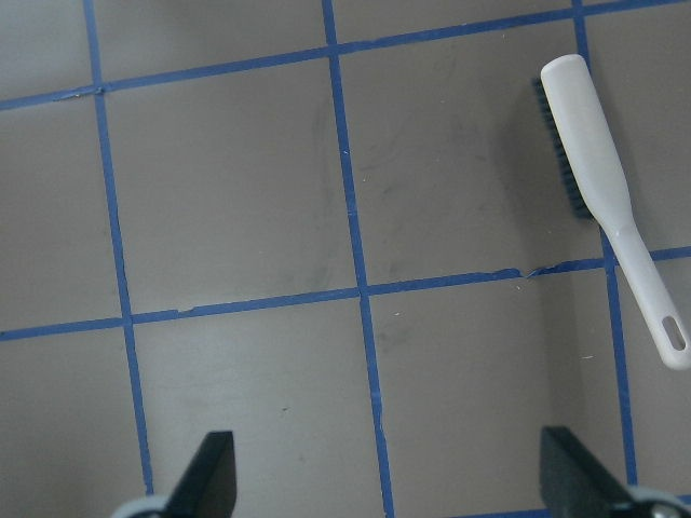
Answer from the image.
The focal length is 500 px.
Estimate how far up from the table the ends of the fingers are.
roughly 33.7 centimeters

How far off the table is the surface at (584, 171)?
roughly 5.1 centimeters

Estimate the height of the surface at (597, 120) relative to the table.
roughly 5.1 centimeters

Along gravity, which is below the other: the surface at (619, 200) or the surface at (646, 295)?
the surface at (619, 200)

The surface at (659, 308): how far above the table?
roughly 8.0 centimeters

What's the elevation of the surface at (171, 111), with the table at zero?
roughly 0.0 centimeters

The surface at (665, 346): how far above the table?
roughly 8.6 centimeters

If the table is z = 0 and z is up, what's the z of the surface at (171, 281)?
roughly 0.0 centimeters

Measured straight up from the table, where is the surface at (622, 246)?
roughly 6.0 centimeters

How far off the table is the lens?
roughly 49.5 centimeters

